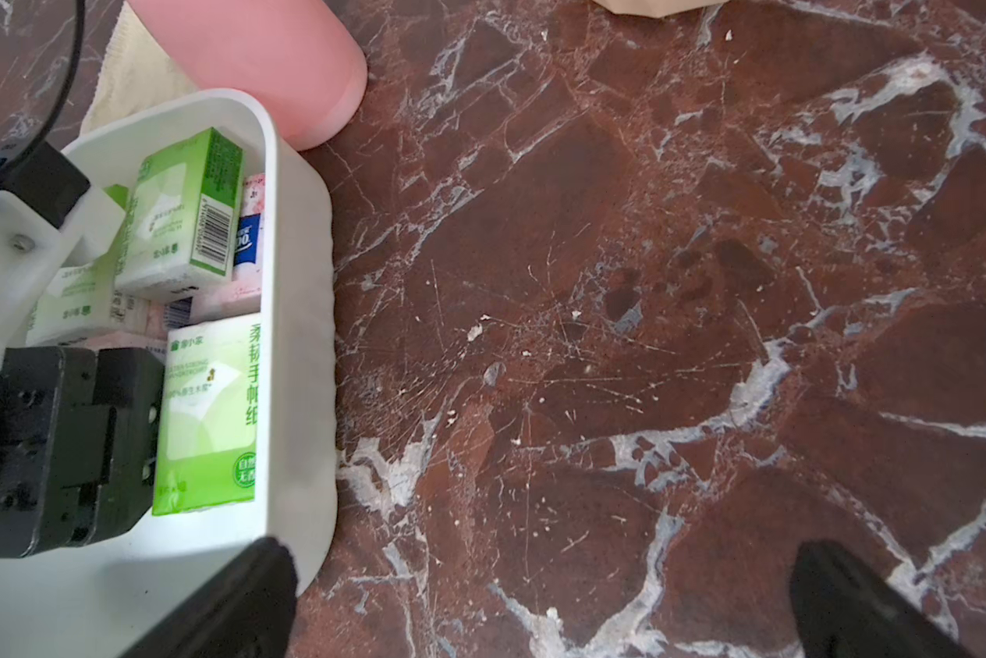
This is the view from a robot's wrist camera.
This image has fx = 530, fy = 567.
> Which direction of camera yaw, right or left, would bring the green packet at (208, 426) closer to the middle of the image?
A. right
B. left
B
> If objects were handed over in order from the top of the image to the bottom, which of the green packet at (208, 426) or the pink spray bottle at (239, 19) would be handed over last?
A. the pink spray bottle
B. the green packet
B
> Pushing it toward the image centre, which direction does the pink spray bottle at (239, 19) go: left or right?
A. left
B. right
B
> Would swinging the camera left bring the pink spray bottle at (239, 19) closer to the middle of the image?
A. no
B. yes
B
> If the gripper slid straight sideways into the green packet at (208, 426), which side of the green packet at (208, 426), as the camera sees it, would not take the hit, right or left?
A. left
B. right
A
